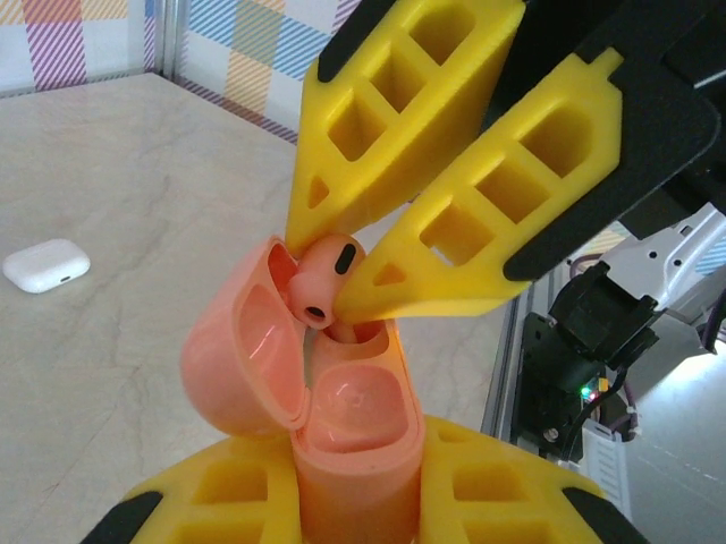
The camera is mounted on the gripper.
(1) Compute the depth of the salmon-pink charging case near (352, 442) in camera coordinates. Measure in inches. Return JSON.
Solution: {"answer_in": 2.7}
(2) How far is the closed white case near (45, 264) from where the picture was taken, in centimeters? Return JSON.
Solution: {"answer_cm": 37.5}
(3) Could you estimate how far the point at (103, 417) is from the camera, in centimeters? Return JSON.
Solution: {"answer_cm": 31.5}
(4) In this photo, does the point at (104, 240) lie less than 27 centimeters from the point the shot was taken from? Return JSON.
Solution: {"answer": false}
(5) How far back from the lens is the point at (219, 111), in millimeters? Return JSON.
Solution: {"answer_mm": 752}
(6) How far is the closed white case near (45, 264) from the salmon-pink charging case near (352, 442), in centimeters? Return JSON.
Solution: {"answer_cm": 40.6}
